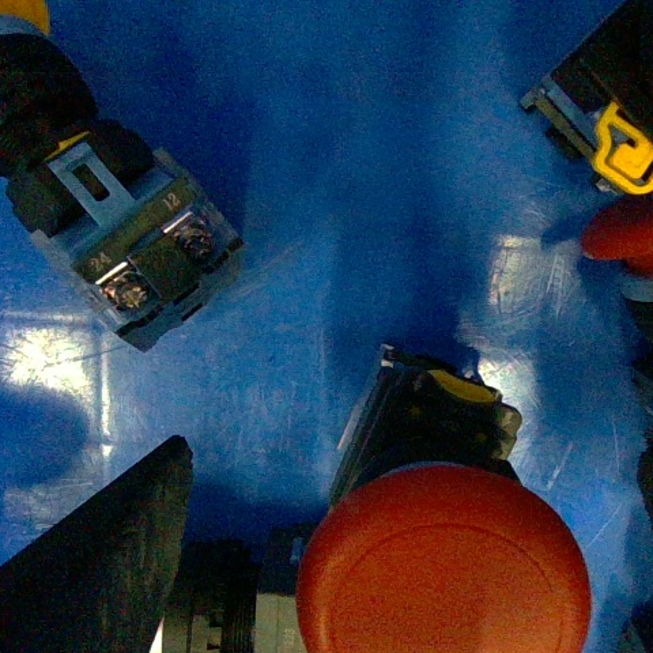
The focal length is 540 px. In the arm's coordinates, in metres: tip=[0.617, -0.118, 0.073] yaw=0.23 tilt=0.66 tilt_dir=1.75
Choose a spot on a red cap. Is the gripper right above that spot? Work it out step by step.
Red cap: pixel (444, 563)
Spot straight below the gripper: (406, 447)
Offset right in the image ≈ -0.001 m
Offset up in the image ≈ -0.011 m
Image right, in the arm's axes = (cos(yaw), sin(yaw)) = (cos(0.23), sin(0.23)) = (0.974, 0.228)
Image up, in the arm's axes = (-sin(yaw), cos(yaw)) = (-0.228, 0.974)
Move = offset right · image right + offset up · image up = -0.001 · (0.974, 0.228) + (-0.011) · (-0.228, 0.974) = (0.002, -0.011) m
New position = tip + move = (0.617, -0.118) + (0.002, -0.011) = (0.619, -0.129) m
Length of the move = √(0.002² + (-0.011)²) = 0.011 m
Lined up (within 0.02 m)? 0.011 < 0.02, so yes
